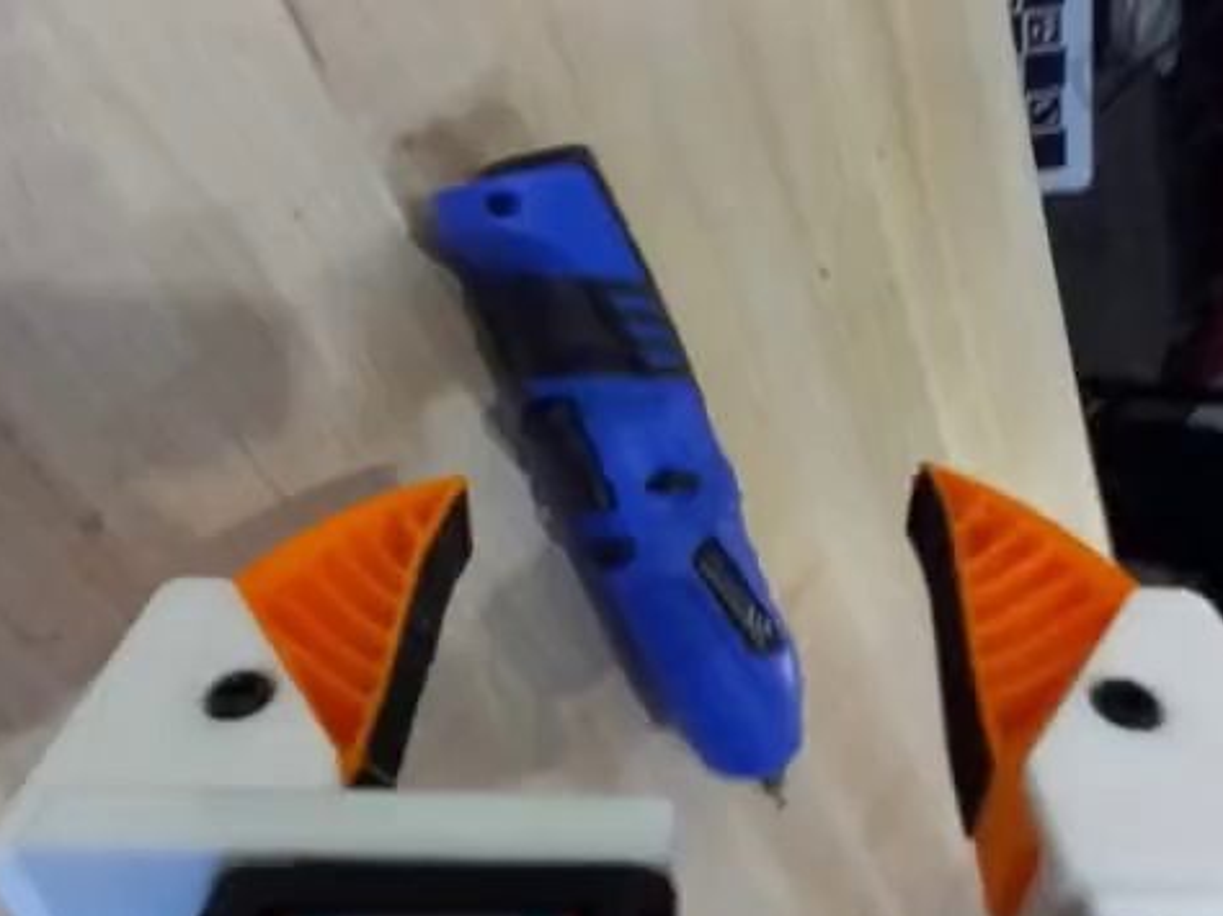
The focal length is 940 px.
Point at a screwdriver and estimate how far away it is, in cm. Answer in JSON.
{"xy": [623, 452], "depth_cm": 23.7}
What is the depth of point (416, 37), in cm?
22.1
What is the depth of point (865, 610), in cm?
39.5
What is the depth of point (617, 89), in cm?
26.8
